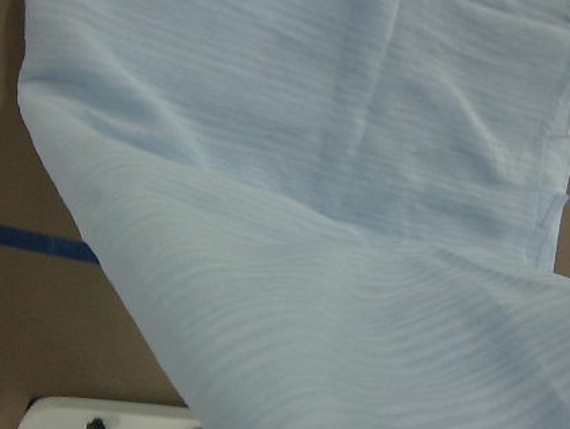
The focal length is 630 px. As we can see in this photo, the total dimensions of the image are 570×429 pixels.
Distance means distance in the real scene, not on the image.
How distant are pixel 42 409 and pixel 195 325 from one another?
0.17 m

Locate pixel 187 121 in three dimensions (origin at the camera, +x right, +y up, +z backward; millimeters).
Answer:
(-51, 49, -330)

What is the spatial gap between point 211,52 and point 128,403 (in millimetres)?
202

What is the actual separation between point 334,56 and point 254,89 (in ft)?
0.18

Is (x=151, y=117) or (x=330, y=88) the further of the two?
(x=330, y=88)

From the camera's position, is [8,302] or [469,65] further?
[469,65]

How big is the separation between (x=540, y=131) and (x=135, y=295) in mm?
330

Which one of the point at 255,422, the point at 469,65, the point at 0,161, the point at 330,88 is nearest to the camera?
the point at 255,422

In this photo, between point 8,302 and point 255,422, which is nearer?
point 255,422

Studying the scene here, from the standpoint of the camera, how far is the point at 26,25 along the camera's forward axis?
29.9cm

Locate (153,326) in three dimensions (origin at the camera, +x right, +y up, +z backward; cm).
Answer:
(-4.7, -4.0, -22.2)

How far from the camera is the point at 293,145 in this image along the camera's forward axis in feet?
1.18

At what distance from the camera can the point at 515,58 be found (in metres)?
0.42

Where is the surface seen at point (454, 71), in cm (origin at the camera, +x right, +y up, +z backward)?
(10.8, 9.1, -40.2)

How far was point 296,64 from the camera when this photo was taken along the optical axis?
0.35 m

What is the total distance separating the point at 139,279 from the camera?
229 mm

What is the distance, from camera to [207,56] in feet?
1.09

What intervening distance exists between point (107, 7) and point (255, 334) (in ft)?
0.62

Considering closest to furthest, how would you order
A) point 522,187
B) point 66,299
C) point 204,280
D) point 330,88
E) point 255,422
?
point 255,422, point 204,280, point 66,299, point 330,88, point 522,187

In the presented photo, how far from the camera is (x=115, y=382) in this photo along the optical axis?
1.169 feet

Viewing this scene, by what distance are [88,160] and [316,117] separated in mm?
141

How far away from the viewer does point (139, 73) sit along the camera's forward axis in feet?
1.04

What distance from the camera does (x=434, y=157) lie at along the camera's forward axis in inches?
15.83
